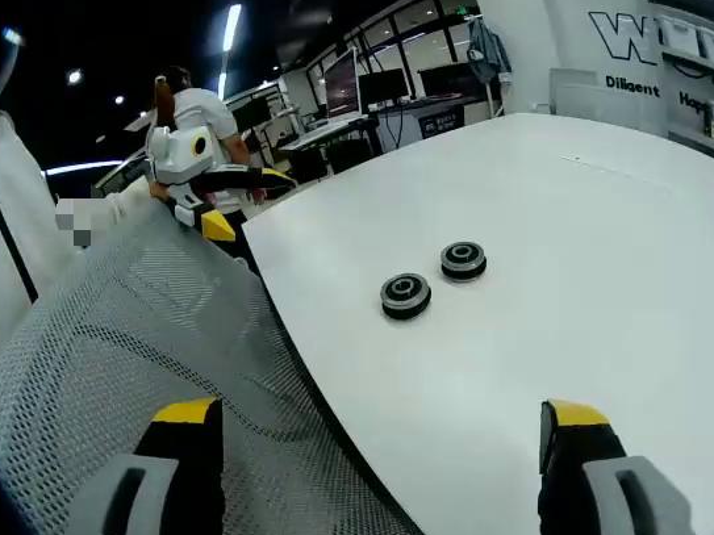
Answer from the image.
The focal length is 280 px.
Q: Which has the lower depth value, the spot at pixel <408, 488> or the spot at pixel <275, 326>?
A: The spot at pixel <408, 488>.
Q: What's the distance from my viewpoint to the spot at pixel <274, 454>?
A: 14.8 centimetres.
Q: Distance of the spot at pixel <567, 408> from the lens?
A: 7.5 centimetres.
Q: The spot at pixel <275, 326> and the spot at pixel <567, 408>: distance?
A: 29.0 centimetres.
